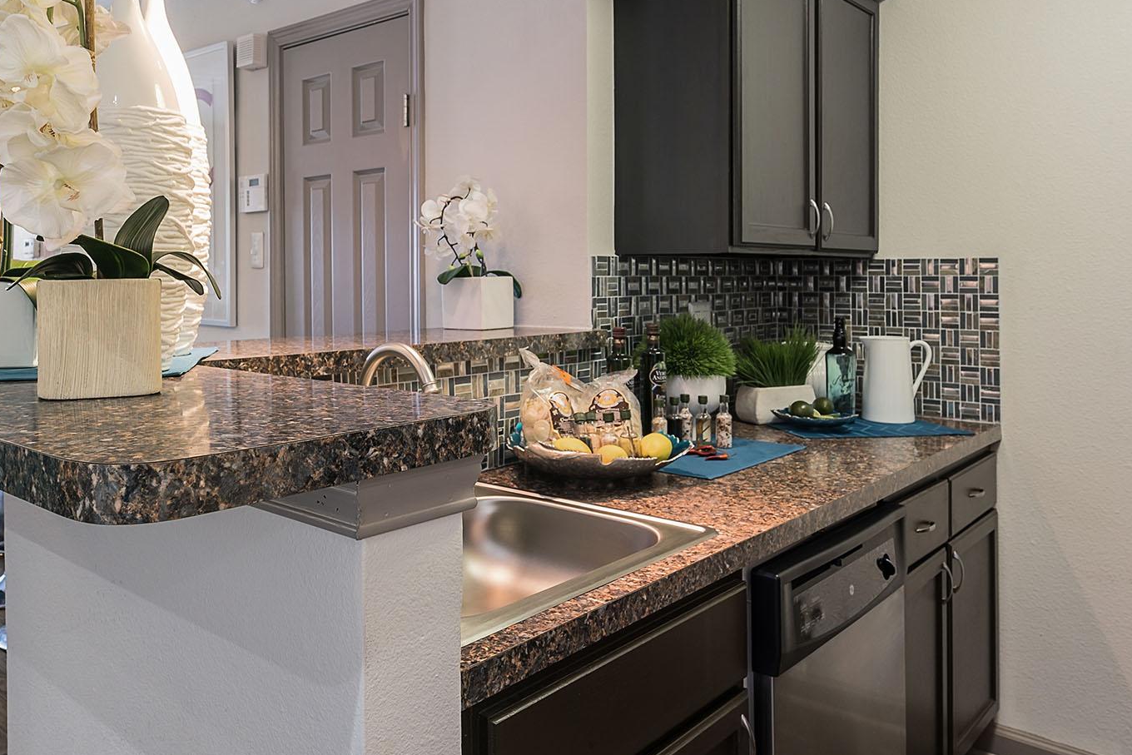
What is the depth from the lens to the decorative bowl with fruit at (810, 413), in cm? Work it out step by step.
Edge pixels: (774, 413), (857, 416)
True size parallel to the image plane ≈ 21.6 cm
Size in the image = √((857 − 774)² + (416 − 413)²) = 83 px
Focal length ≈ 910 px
Distance from the camera = focal length × true size ÷ size in the image = 910 × 21.6 ÷ 83 = 236.8 cm
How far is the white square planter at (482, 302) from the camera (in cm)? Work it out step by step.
Edge pixels: (441, 300), (516, 300)
True size parallel to the image plane ≈ 18.3 cm
Size in the image = 516 − 441 = 75 px
Distance from the camera = focal length × true size ÷ size in the image = 910 × 18.3 ÷ 75 = 222.0 cm
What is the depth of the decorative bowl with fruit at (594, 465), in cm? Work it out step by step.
Edge pixels: (514, 450), (661, 466)
True size parallel to the image plane ≈ 28.0 cm
Size in the image = √((661 − 514)² + (466 − 450)²) = 148 px
Distance from the camera = focal length × true size ÷ size in the image = 910 × 28.0 ÷ 148 = 172.2 cm
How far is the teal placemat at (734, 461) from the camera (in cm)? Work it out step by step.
Edge pixels: (666, 472), (798, 444)
True size parallel to the image plane ≈ 28.6 cm
Size in the image = √((798 − 666)² + (472 − 444)²) = 135 px
Distance from the camera = focal length × true size ÷ size in the image = 910 × 28.6 ÷ 135 = 192.8 cm
